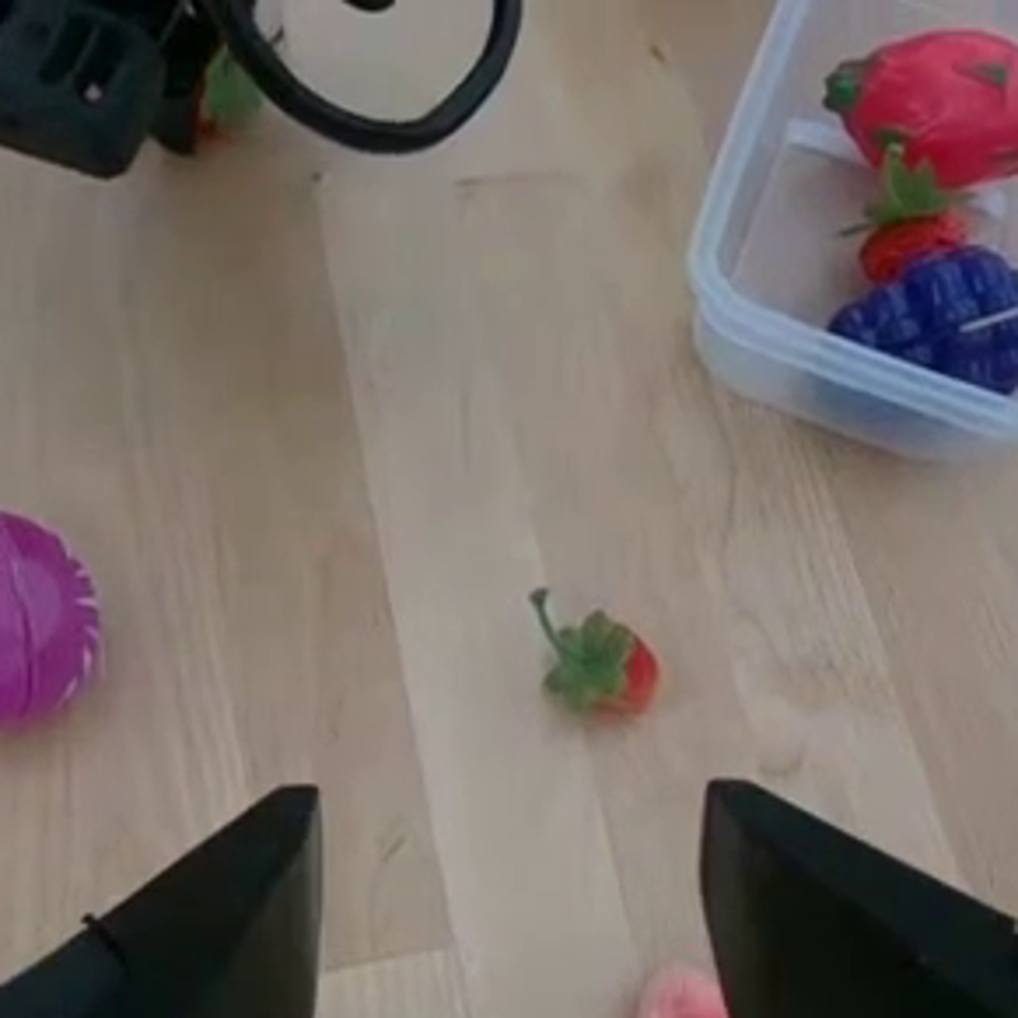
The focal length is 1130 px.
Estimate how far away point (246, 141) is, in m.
0.38
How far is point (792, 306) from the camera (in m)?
0.37
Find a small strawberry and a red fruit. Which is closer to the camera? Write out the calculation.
Small strawberry: at (599, 676), depth ≈ 30.7 cm
Red fruit: at (942, 99), depth ≈ 35.3 cm
Compare the depths: 30.7 < 35.3
Answer: small strawberry
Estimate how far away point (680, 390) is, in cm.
35.7
